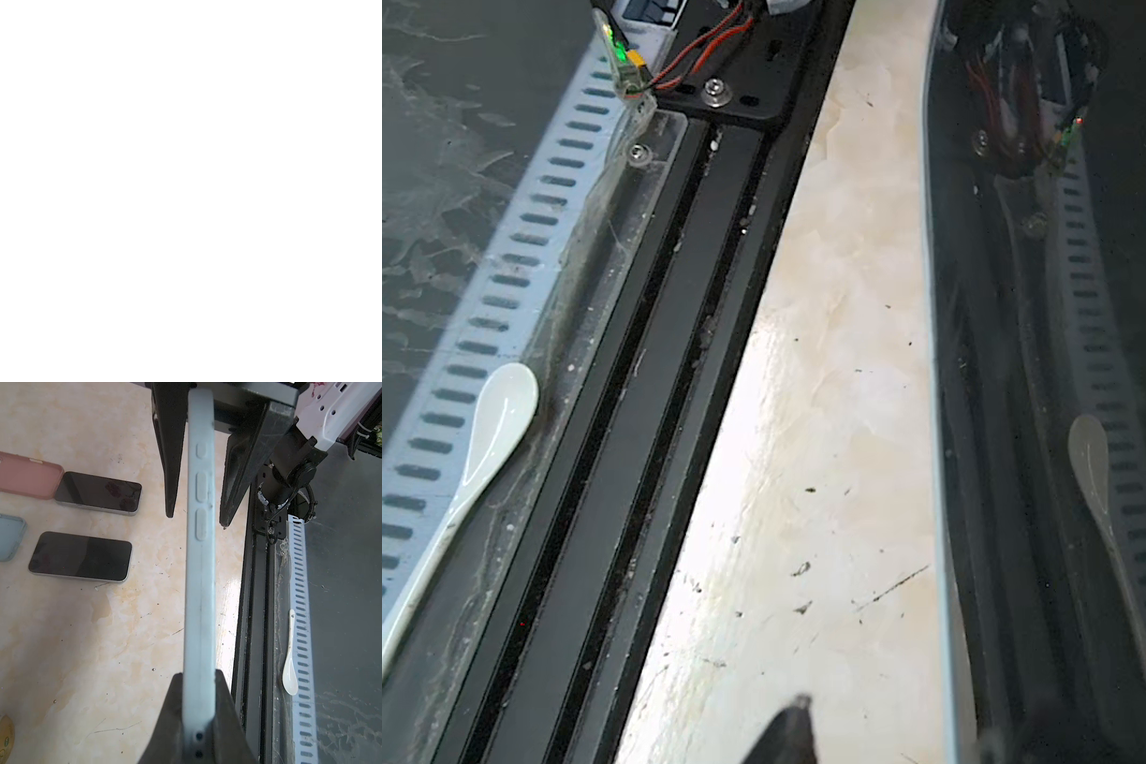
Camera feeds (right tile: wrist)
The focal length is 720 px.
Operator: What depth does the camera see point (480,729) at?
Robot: 321 millimeters
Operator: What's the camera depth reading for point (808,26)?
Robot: 403 millimeters
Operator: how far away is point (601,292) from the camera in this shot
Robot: 373 millimeters
